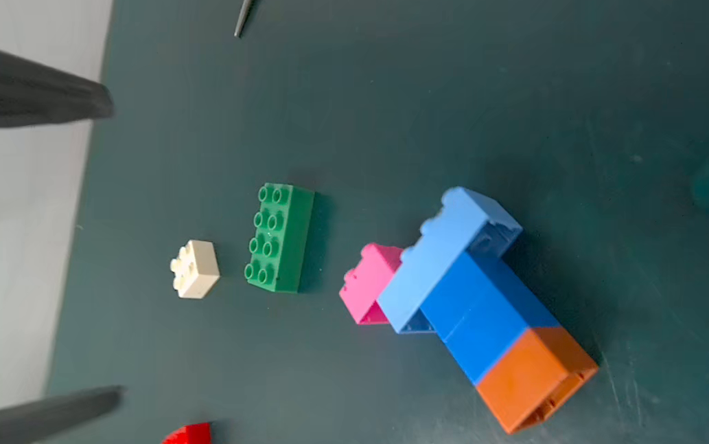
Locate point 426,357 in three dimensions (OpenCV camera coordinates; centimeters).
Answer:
(3.6, 6.3, 22.7)

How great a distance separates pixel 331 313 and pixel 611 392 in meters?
0.15

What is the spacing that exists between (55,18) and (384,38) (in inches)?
25.99

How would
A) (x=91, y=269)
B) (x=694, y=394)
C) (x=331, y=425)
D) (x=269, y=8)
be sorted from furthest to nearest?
(x=91, y=269)
(x=269, y=8)
(x=331, y=425)
(x=694, y=394)

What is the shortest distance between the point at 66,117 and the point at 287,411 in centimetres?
20.0

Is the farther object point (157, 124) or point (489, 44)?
point (157, 124)

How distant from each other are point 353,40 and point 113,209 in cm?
39.7

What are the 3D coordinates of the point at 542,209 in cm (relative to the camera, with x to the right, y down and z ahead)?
(8.2, -0.5, 19.9)

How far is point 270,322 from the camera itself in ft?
1.04

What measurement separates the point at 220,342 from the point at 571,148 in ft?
0.91

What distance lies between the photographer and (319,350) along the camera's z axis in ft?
0.92

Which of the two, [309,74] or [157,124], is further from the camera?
[157,124]

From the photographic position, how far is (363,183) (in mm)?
279

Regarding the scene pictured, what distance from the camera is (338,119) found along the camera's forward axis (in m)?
0.30

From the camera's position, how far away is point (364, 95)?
0.29 m

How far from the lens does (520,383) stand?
160 mm

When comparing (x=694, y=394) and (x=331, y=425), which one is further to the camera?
(x=331, y=425)

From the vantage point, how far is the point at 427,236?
0.20 metres

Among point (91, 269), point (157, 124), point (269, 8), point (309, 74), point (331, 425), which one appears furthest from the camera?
point (91, 269)

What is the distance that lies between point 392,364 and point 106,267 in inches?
17.31

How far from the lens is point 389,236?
257 mm

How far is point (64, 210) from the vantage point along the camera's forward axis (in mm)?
738

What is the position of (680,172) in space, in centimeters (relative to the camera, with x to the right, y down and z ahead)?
(12.0, -1.7, 16.7)
